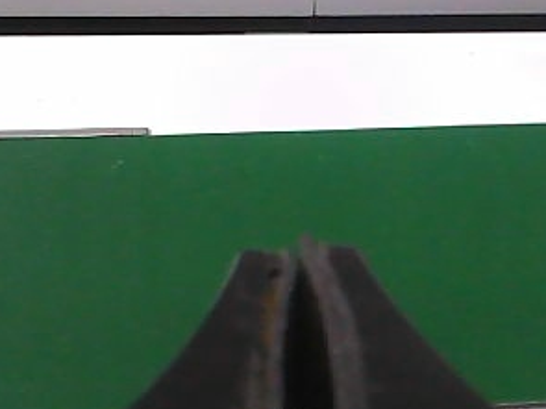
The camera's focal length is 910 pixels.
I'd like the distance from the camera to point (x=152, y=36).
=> Its depth is about 0.60 m.
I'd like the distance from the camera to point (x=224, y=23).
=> Its depth is about 0.61 m.
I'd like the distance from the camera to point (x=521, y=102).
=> Its depth is about 0.56 m.
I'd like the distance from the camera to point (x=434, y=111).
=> Its depth is about 0.55 m.
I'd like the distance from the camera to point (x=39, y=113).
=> Its depth is about 0.54 m.
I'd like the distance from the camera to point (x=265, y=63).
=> Its depth is about 0.58 m.
